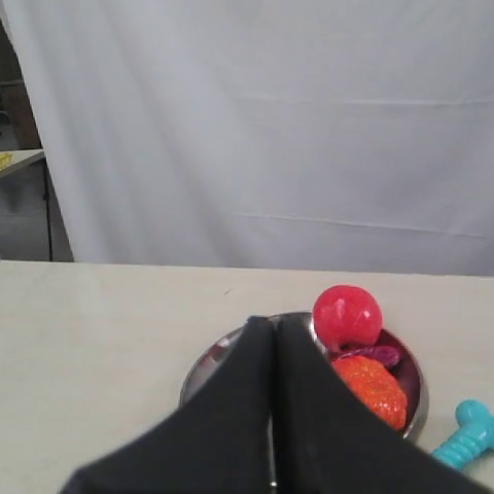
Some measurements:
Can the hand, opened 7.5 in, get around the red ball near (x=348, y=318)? Yes
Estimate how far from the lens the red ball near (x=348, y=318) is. Roughly 22.6 in
